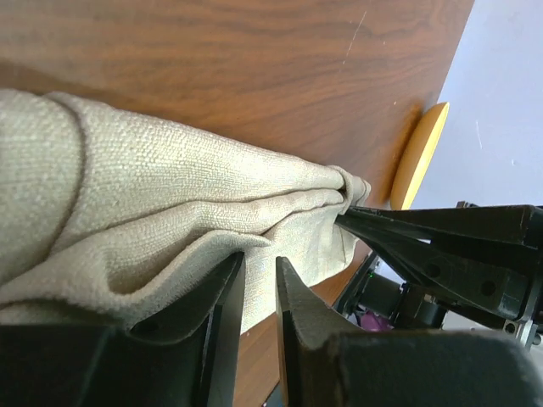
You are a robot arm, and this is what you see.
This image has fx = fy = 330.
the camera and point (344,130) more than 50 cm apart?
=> no
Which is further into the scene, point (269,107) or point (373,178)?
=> point (373,178)
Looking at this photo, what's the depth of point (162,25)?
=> ~8.1 cm
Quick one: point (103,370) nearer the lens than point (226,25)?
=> yes
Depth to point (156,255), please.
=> ~9.6 cm
